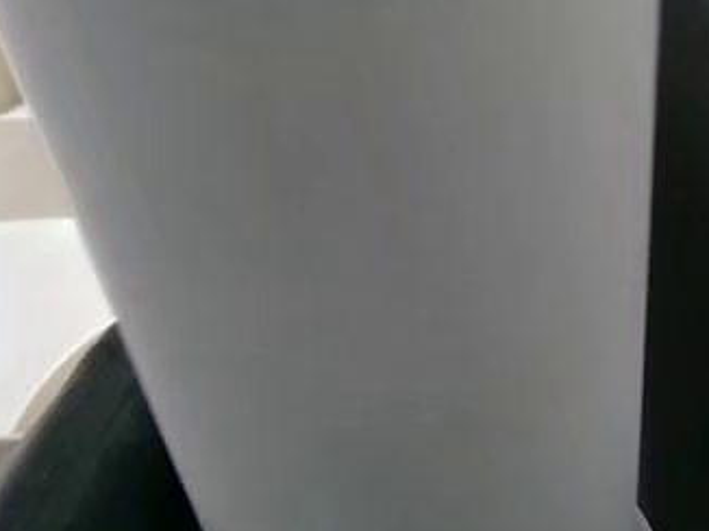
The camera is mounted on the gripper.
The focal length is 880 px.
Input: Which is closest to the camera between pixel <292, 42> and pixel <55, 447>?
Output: pixel <292, 42>
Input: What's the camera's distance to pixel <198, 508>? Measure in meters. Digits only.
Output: 0.066
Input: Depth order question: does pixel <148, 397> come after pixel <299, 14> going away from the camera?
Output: yes
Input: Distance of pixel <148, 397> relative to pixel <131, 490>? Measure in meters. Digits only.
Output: 0.007
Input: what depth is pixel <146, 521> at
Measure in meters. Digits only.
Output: 0.065
